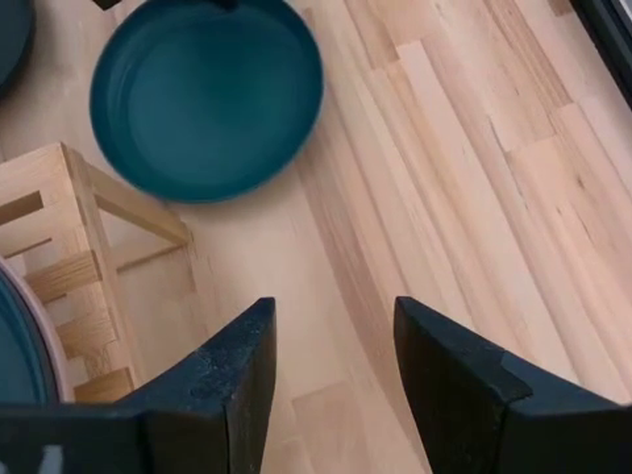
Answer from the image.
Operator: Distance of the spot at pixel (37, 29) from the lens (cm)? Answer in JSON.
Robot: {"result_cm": 40.8}
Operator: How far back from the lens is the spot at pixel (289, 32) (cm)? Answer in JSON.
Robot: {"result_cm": 37.1}
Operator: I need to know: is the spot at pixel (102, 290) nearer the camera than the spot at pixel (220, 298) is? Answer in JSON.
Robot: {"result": true}
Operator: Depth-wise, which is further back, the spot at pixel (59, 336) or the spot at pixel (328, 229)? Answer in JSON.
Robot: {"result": "spot at pixel (328, 229)"}
